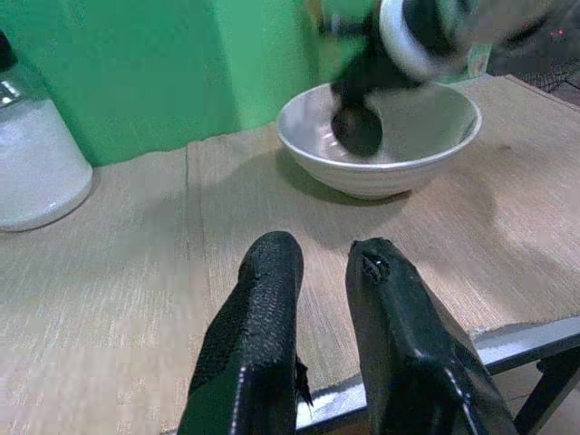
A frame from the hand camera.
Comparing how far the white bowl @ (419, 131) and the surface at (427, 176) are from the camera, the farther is the white bowl @ (419, 131).
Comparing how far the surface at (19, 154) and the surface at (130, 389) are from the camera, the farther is the surface at (19, 154).
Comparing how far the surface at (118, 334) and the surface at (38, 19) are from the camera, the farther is the surface at (38, 19).
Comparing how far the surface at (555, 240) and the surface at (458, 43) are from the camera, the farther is the surface at (555, 240).
